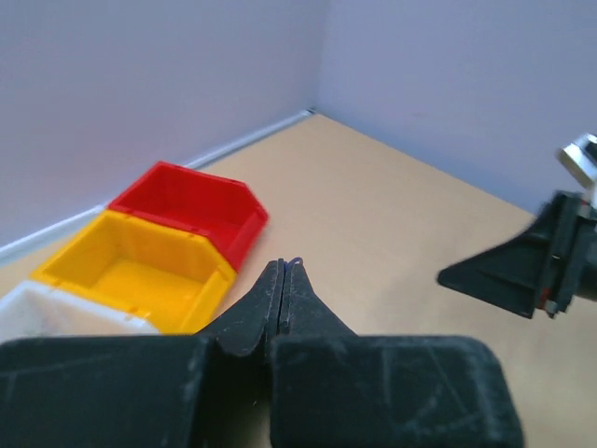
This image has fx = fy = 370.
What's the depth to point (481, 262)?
30cm
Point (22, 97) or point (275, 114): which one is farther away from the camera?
point (275, 114)
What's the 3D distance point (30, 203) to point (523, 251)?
58cm
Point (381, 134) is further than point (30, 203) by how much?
35cm
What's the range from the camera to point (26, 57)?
41cm
